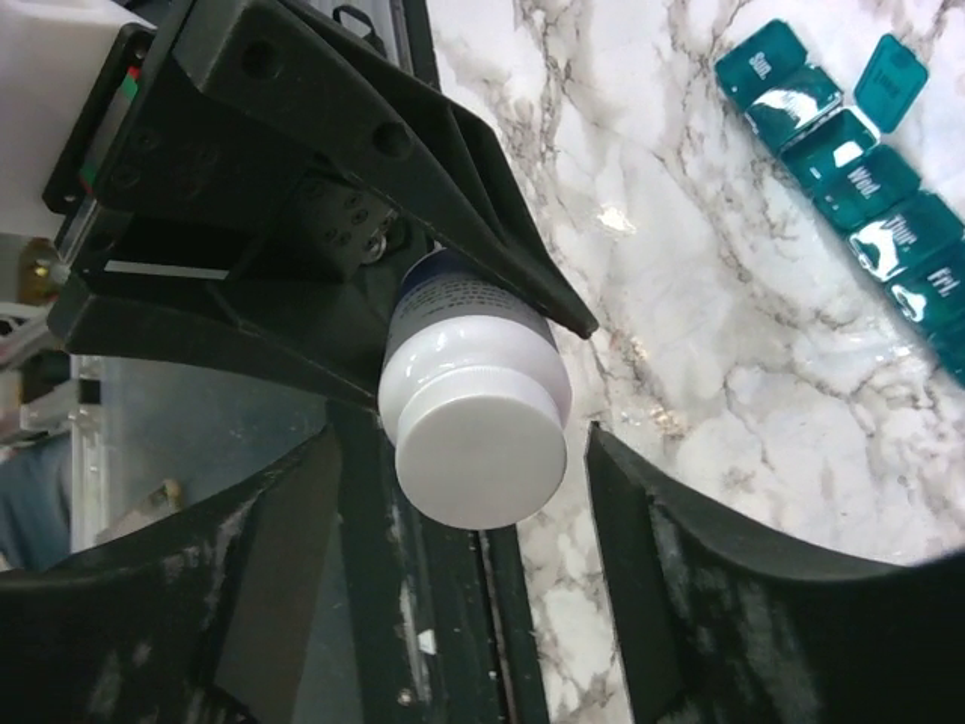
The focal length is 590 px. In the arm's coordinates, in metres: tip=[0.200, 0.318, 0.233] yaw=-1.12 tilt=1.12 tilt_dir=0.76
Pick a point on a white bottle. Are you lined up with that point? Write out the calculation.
White bottle: pixel (474, 388)
Where the gripper would land, going straight down: (462, 443)
Gap right in the image ≈ 0.016 m
Gap up in the image ≈ 0.011 m
Image right, in the arm's axes = (cos(yaw), sin(yaw)) = (cos(-1.12), sin(-1.12)) = (0.436, -0.900)
Image up, in the arm's axes = (-sin(yaw), cos(yaw)) = (0.900, 0.436)
Move = gap right · image right + gap up · image up = 0.016 · (0.436, -0.900) + 0.011 · (0.900, 0.436) = (0.017, -0.010) m
Target = tip + move = (0.200, 0.318) + (0.017, -0.010) = (0.217, 0.308) m
Distance to move = √(0.017² + (-0.010)²) = 0.01972 m
Lined up (within 0.02 m)? 0.01972 < 0.02, so yes
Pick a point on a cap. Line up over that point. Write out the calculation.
Cap: pixel (480, 444)
Where the gripper would land, going straight down: (462, 443)
Gap right in the image ≈ 0.014 m
Gap up in the image ≈ 0.000 m
Image right, in the arm's axes = (cos(yaw), sin(yaw)) = (cos(-1.12), sin(-1.12)) = (0.436, -0.900)
Image up, in the arm's axes = (-sin(yaw), cos(yaw)) = (0.900, 0.436)
Move = gap right · image right + gap up · image up = 0.014 · (0.436, -0.900) + 0.000 · (0.900, 0.436) = (0.006, -0.013) m
Target = tip + move = (0.200, 0.318) + (0.006, -0.013) = (0.206, 0.305) m
Distance to move = √(0.006² + (-0.013)²) = 0.014 m
Lined up to begin with (within 0.02 m)? 0.014 < 0.02, so yes
